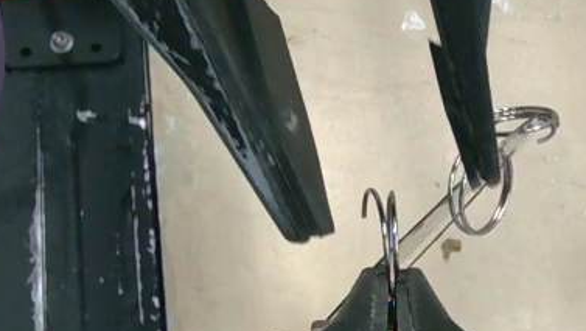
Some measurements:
Depth reading at the surface at column 582, row 5?
1. 483 millimetres
2. 1130 millimetres
3. 738 millimetres
1.
What's the range from the camera to the surface at column 451, row 235?
1. 834 millimetres
2. 429 millimetres
2.
Could you estimate how far the surface at column 535, row 327 is from the camera?
1. 614 millimetres
2. 415 millimetres
3. 280 millimetres
4. 189 millimetres
2.
What's the z-distance of the surface at column 59, row 45 from the camera?
1. 87 millimetres
2. 149 millimetres
3. 256 millimetres
4. 438 millimetres
4.
Depth estimate for the surface at column 423, row 153, please.
1. 443 millimetres
2. 119 millimetres
3. 62 millimetres
4. 230 millimetres
1.
Find the distance between the surface at column 376, row 108 and the camera.
1. 449 millimetres
2. 307 millimetres
1.
